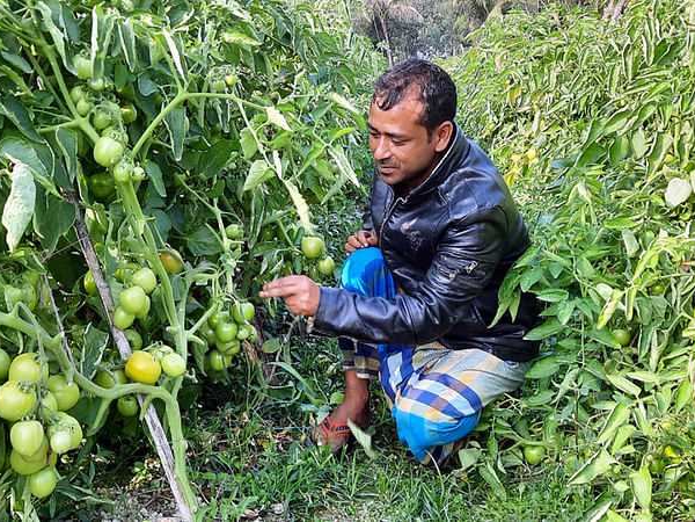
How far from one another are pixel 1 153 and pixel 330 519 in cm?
108

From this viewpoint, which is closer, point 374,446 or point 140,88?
point 140,88

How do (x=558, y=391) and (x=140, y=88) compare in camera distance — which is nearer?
(x=140, y=88)

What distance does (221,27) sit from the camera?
60.1 inches

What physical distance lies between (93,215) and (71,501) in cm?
65

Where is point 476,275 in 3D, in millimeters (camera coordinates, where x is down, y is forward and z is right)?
(33, 1608, 296)

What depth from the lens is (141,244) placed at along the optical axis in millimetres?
1237

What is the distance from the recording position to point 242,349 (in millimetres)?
1856

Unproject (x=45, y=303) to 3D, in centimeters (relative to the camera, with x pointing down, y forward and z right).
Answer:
(8, 123, -55)

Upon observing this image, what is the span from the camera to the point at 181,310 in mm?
1363

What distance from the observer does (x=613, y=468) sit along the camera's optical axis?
4.75 feet

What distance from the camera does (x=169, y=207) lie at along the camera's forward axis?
1.46m

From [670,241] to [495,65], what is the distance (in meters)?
2.99

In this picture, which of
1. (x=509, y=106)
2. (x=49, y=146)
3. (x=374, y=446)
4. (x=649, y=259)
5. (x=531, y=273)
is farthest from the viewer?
(x=509, y=106)

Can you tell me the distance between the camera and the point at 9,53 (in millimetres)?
1012

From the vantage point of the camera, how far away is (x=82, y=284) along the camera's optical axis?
1484 mm

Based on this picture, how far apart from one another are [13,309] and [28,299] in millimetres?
115

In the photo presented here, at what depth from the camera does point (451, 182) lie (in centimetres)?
165

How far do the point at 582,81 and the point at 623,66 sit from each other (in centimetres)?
87

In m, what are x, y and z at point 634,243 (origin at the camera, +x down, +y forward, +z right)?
(-0.04, 1.51, 0.61)

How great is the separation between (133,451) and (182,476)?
0.40 m

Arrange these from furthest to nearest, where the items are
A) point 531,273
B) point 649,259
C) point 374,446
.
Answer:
point 374,446, point 531,273, point 649,259

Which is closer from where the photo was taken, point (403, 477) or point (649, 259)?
point (649, 259)
